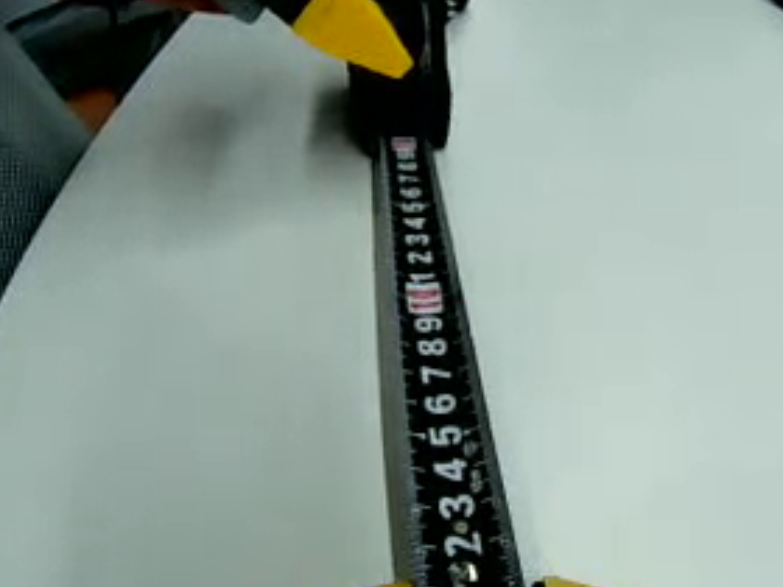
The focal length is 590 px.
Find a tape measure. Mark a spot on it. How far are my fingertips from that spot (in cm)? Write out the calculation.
Where the fingertips would meet: pixel (496, 557), depth ≈ 12.5 cm
Tape measure: pixel (454, 529), depth ≈ 12.4 cm
Ahead = object depth − fingertip depth = 12.4 − 12.5 = -0.1 cm
Right of the fingertips ≈ -0.9 cm
Down from the fingertips ≈ -0.8 cm
Straight-line distance = √(ahead² + right² + down²) = √((-0.1)² + (-0.9)² + (-0.8)²) = 1.2 cm
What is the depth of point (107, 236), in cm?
23.4
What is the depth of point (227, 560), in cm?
12.9
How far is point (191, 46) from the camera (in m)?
0.423
